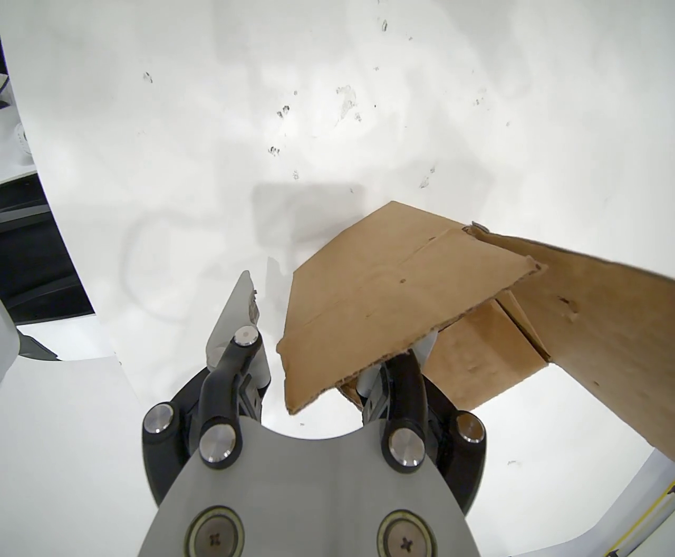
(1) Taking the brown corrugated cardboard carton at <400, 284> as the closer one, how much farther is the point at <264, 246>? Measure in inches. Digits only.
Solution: 3.1
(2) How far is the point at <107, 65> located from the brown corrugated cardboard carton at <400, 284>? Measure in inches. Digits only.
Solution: 7.3
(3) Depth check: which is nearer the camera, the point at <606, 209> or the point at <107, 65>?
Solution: point at <107, 65>
